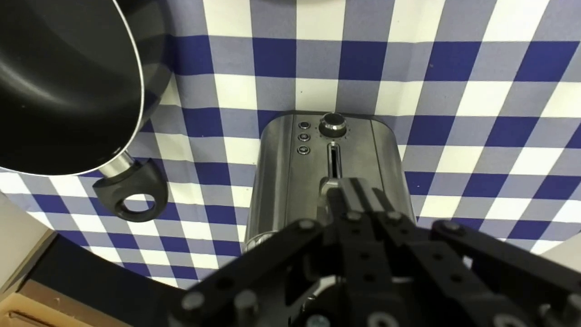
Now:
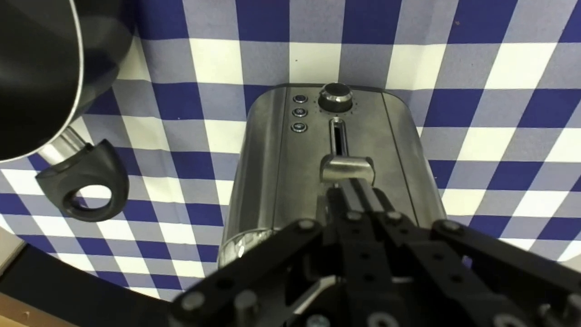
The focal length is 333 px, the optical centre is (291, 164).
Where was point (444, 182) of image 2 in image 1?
[426, 190]
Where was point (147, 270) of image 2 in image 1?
[168, 262]
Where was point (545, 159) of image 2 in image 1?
[510, 172]
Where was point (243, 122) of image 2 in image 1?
[257, 140]
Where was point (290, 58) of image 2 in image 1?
[296, 90]
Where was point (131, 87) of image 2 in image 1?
[164, 110]
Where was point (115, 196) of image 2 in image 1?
[157, 202]
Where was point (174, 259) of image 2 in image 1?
[192, 252]
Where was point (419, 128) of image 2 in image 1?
[403, 146]
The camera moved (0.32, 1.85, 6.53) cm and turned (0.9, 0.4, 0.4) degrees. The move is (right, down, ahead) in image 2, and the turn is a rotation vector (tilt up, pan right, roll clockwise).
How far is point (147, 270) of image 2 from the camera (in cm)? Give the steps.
Same point in image 1: (168, 262)
Lens distortion: small
Corrected for the turn = (168, 262) rotated by (-0.9, -0.4, -0.4) degrees = (165, 269)
Shift in x = 165 - 147 = 18 px
Pixels from centre = 165 - 291 = -126 px
Depth = (focal length * move right - pixels from centre * move ahead) / shift = (333 * 0.32 - (-126) * 6.53) / 18 = (106.56 - (-822.78)) / 18 = 929.34 / 18 = 51.6 cm
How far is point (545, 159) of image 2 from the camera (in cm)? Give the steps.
Same point in image 1: (510, 172)
Lens distortion: small
Corrected for the turn = (510, 172) rotated by (-0.9, -0.4, -0.4) degrees = (507, 176)
Shift in x = 507 - 545 = -38 px
Pixels from centre = 507 - 291 = 216 px
Depth = (focal length * move right - pixels from centre * move ahead) / shift = (333 * 0.32 - 216 * 6.53) / (-38) = (106.56 - 1410.48) / (-38) = -1303.92 / (-38) = 34.3 cm
